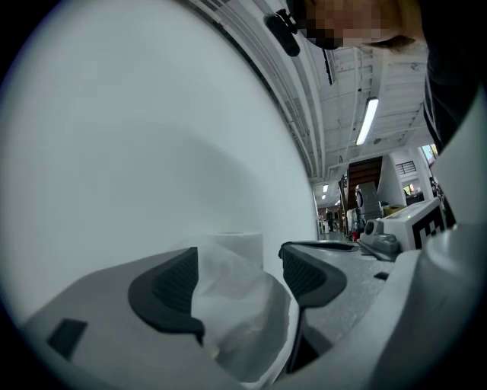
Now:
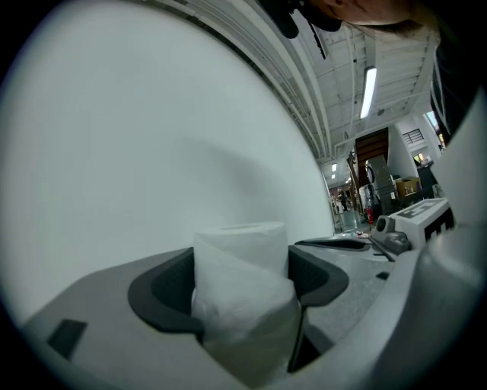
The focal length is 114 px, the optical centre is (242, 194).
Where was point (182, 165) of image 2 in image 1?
[184, 153]
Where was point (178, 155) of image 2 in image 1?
[182, 145]
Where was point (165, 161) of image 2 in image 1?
[171, 147]
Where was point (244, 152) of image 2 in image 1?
[237, 155]
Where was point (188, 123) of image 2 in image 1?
[195, 121]
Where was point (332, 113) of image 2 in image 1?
[331, 136]
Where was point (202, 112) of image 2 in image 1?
[208, 115]
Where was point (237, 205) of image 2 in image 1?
[223, 196]
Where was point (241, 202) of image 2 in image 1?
[226, 194]
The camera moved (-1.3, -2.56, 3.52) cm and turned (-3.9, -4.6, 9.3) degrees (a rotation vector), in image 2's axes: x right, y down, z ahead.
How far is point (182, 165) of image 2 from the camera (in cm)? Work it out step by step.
Match in image 1: (184, 153)
Lens distortion: too large to triangulate
Depth ≈ 14.4 cm
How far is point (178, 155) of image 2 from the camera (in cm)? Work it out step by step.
Match in image 1: (182, 145)
Lens distortion: too large to triangulate
Depth ≈ 14.3 cm
